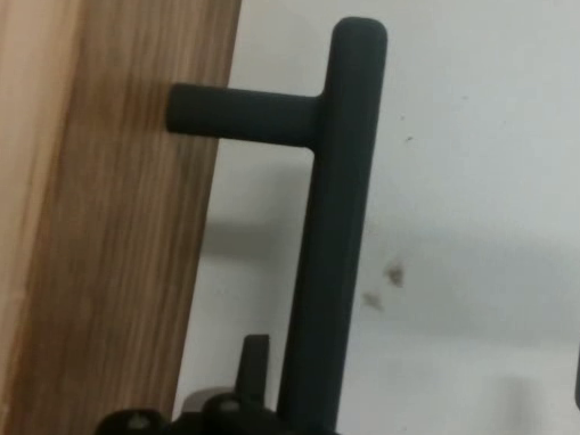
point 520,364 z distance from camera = 0.230 metres
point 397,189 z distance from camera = 0.246 metres
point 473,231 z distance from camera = 0.239 metres
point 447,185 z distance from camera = 0.243 metres
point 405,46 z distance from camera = 0.254 metres
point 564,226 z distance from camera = 0.235 metres
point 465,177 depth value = 0.243 metres
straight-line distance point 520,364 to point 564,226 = 0.050 metres
